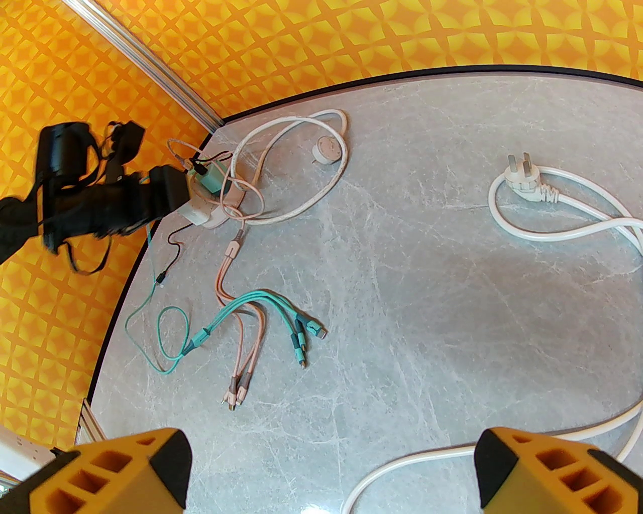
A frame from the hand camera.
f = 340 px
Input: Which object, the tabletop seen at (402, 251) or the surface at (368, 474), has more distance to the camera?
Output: The tabletop seen at (402, 251).
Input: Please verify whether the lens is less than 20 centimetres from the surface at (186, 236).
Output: No.
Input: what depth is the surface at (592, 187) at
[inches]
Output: About 8.9 inches.
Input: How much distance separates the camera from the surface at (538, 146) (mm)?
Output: About 279 millimetres.
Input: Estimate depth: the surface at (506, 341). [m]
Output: About 0.230 metres.
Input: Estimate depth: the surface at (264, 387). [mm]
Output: About 329 millimetres.
